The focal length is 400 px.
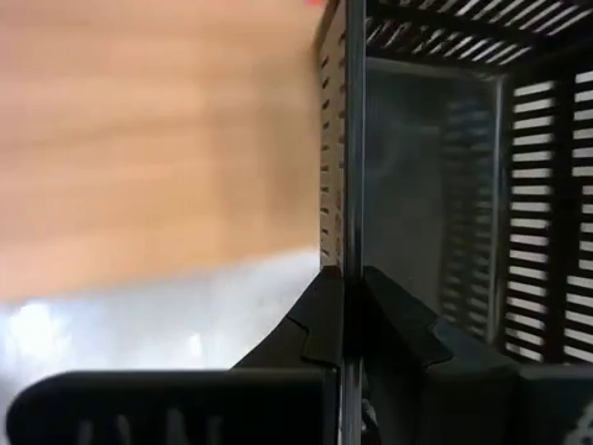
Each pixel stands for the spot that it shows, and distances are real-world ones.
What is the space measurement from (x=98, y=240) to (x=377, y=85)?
0.172 metres

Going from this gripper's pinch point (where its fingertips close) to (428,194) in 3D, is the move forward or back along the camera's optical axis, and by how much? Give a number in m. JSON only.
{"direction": "forward", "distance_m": 0.083}

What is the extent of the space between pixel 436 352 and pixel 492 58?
176mm

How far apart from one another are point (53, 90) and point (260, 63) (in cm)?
13.0

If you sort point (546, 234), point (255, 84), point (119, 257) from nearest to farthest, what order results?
point (546, 234)
point (119, 257)
point (255, 84)

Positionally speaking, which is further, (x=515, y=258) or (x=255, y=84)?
(x=255, y=84)

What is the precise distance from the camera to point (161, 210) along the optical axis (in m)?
0.252

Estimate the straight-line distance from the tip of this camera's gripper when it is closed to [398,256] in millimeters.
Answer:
84

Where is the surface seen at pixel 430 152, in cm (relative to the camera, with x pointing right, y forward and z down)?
(6.4, 19.1, -3.3)

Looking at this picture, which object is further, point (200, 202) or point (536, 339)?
point (200, 202)

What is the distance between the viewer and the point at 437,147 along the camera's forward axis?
192mm

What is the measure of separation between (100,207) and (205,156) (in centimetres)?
6.9

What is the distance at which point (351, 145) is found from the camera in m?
0.101

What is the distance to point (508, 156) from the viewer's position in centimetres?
19.7

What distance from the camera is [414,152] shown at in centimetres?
18.9

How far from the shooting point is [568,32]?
0.555 feet

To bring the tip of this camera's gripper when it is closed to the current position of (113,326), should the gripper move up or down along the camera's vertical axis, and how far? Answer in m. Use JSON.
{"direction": "down", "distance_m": 0.040}

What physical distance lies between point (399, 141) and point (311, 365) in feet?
0.484

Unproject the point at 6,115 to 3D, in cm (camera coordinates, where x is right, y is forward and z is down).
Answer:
(-15.6, 23.2, -5.8)

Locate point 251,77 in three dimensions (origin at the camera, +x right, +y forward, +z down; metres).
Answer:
(-0.031, 0.291, -0.102)

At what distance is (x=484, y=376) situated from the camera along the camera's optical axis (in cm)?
4.2

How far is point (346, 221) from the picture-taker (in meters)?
0.101

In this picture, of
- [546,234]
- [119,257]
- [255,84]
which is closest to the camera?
[546,234]

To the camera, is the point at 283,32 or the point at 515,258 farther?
the point at 283,32

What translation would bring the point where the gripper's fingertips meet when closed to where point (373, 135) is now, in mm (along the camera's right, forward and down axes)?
(17, 77, -59)

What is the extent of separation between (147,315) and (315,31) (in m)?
0.237

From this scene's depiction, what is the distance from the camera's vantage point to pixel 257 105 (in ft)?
0.947
